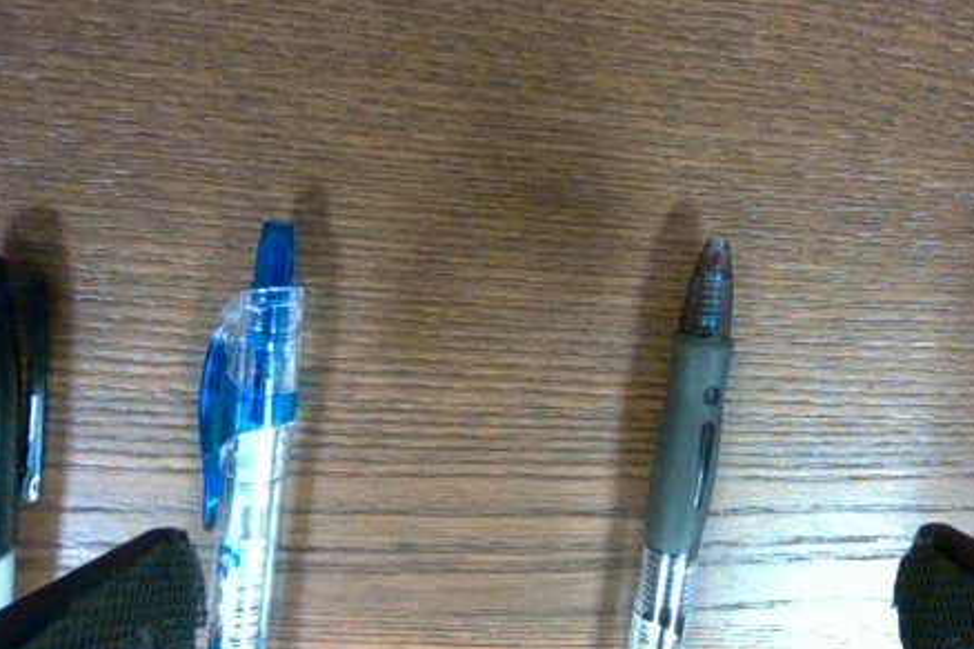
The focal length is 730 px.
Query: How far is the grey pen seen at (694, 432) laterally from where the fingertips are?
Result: Right 2.4 cm
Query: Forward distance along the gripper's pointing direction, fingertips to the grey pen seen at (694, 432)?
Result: 3.3 cm
